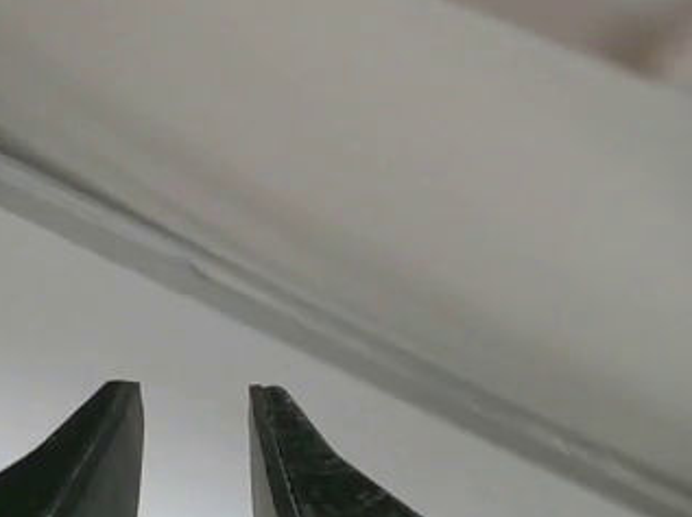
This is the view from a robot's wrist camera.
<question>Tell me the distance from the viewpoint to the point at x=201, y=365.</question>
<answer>50.1 cm.</answer>
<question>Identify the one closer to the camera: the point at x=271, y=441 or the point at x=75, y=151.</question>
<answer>The point at x=271, y=441.</answer>
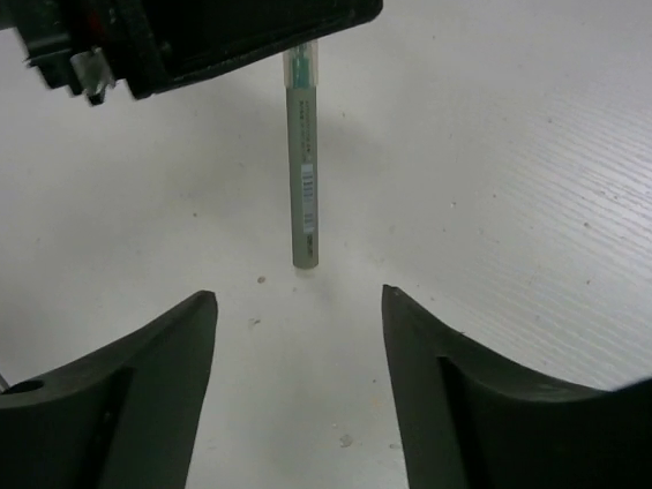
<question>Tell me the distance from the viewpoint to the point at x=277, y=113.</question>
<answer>29.8 cm.</answer>
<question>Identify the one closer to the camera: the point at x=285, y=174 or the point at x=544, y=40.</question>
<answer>The point at x=544, y=40.</answer>
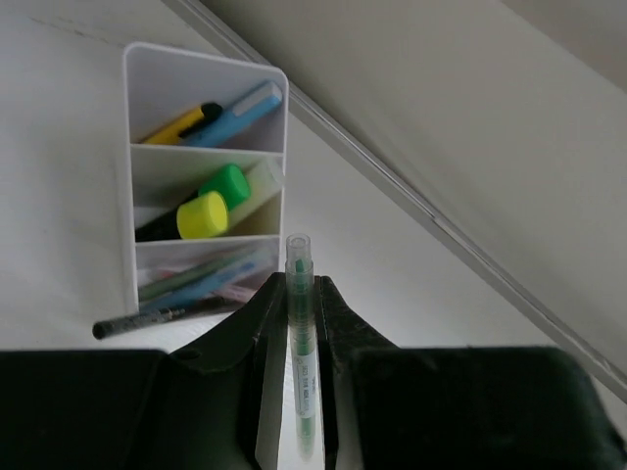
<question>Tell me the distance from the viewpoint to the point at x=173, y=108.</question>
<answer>25.8 cm.</answer>
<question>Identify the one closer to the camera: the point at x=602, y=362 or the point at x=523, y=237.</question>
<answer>The point at x=523, y=237.</answer>
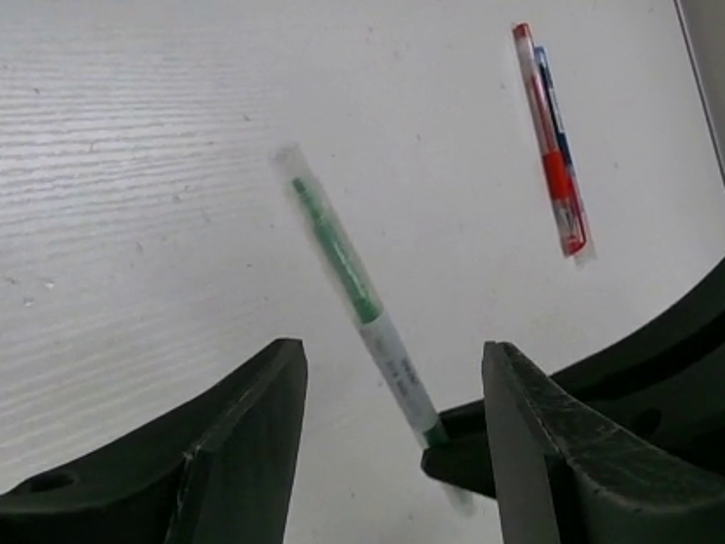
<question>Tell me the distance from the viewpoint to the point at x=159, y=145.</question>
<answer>26.9 cm.</answer>
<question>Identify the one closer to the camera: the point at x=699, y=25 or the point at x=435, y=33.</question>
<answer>The point at x=435, y=33.</answer>
